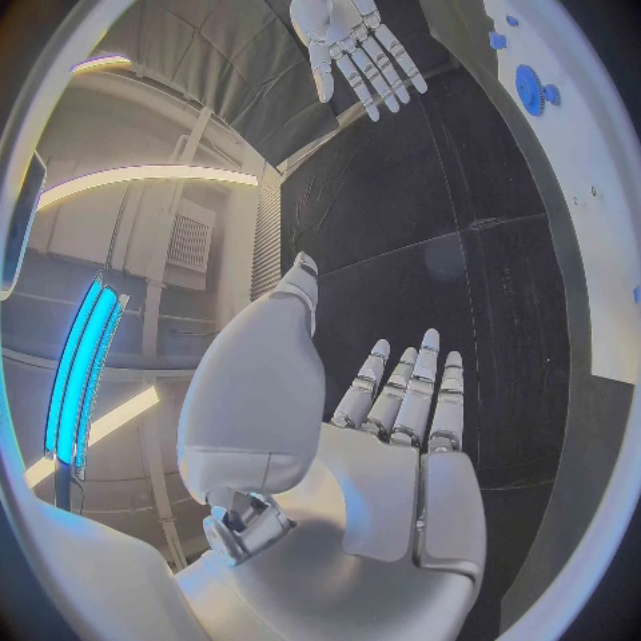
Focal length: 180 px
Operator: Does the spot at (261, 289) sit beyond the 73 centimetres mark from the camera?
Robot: Yes
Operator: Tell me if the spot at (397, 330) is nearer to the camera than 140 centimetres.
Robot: Yes
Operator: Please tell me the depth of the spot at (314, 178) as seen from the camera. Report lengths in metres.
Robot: Approx. 1.078 metres
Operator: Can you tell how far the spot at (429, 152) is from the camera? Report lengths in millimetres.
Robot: Approx. 581 millimetres
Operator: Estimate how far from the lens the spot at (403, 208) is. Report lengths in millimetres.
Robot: Approx. 683 millimetres
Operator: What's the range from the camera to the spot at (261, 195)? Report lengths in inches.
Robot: Approx. 65.0 inches
